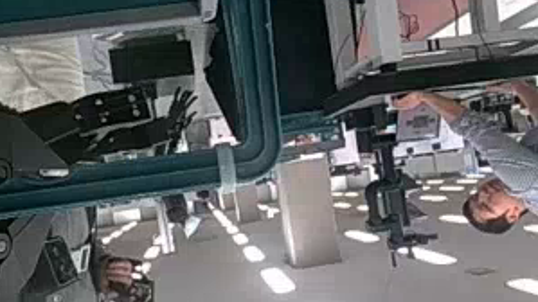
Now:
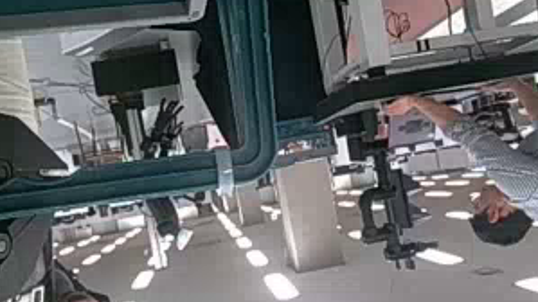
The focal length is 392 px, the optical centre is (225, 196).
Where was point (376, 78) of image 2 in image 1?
[389, 74]
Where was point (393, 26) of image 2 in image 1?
[402, 26]
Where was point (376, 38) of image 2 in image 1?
[390, 36]
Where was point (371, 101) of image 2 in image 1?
[382, 95]
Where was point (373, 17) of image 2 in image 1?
[388, 16]
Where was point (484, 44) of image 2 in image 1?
[491, 45]
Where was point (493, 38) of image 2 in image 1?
[499, 40]
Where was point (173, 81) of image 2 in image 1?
[188, 72]
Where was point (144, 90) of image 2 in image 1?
[160, 79]
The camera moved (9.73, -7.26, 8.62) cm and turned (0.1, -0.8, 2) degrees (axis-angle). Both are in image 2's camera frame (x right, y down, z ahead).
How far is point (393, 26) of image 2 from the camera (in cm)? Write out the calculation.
Same point in image 1: (402, 26)
Lens distortion: small
With the camera's turn undone = (402, 26) rotated by (-0.1, 0.8, -2) degrees = (402, 20)
Shift in x = 402 - 393 = 9 px, too small to triangulate
Depth ~ 224.2 cm
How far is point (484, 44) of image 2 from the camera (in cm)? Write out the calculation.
Same point in image 1: (491, 45)
Lens distortion: small
With the camera's turn undone = (491, 45) rotated by (-0.1, 0.8, -2) degrees = (493, 35)
Shift in x = 493 - 484 = 9 px, too small to triangulate
Depth ~ 176.0 cm
